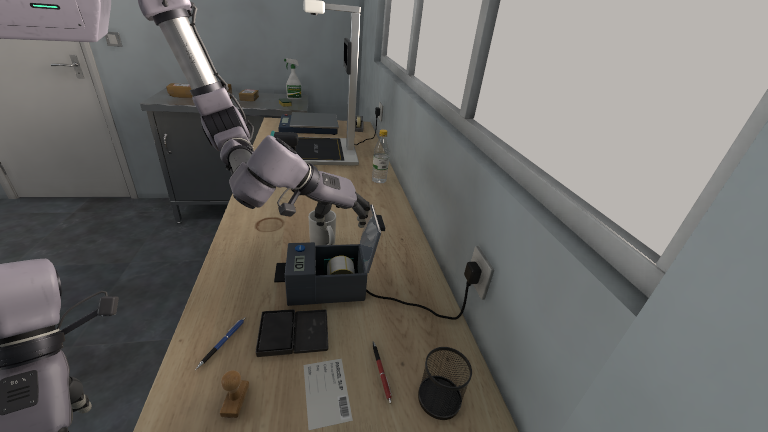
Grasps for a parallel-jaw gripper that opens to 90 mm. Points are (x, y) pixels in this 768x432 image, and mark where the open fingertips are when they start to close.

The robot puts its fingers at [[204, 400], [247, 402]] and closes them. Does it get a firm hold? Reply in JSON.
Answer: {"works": false, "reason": "slips"}

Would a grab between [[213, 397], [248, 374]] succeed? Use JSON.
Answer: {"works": true}

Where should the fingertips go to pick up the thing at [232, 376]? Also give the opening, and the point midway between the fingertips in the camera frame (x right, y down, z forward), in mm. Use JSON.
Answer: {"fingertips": [[210, 390], [254, 380]], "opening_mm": 69, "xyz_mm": [-260, 292, 590]}

